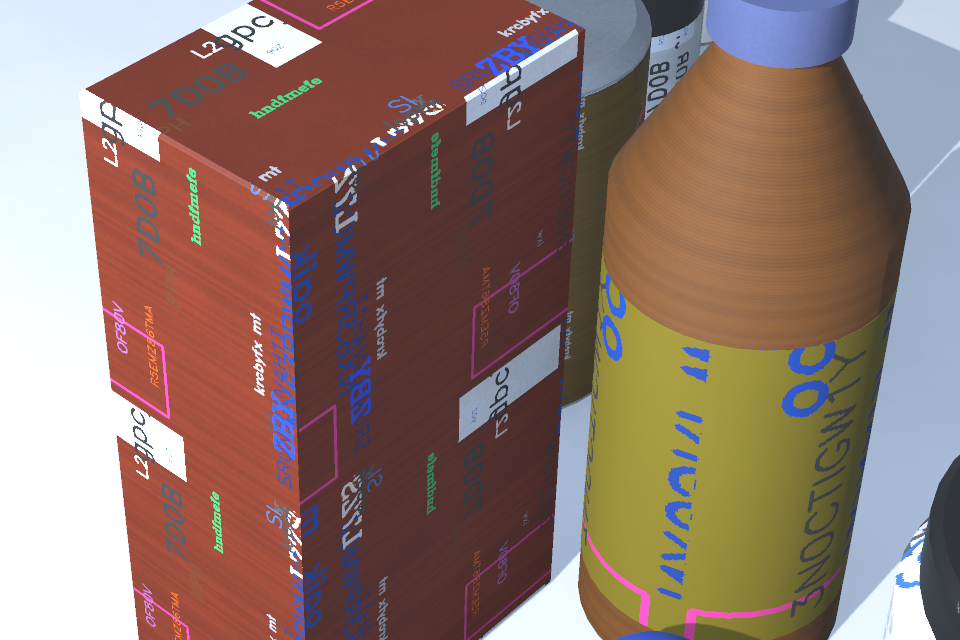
<question>Estimate how far from the lens the bottle at pixel x=740, y=336 is. Tell me briefly.</question>
<answer>Maybe 0.458 m.</answer>
<question>Give me the range from the camera to the point at x=659, y=582. Tell me briefly.</question>
<answer>Somewhere near 0.509 m.</answer>
<question>Let me know the depth of the point at x=756, y=111. Tell me briefly.</question>
<answer>It's roughly 0.443 m from the lens.</answer>
<question>How far from the camera would you say the point at x=253, y=577 is? Tell me briefly.</question>
<answer>The depth is 0.472 m.</answer>
<question>What's nearer the camera in this picture, the point at x=457, y=180 or the point at x=881, y=469? Tell me briefly.</question>
<answer>The nearer one is the point at x=457, y=180.</answer>
<question>If I drew a straight line from the bottle at pixel x=740, y=336 to the point at x=253, y=577, how long would it be? Tell me briefly.</question>
<answer>~0.116 m</answer>
<question>As seen in the photo, which lies farther from the camera: the point at x=619, y=620 or the point at x=207, y=60? Tell me briefly.</question>
<answer>The point at x=619, y=620, I'd say.</answer>
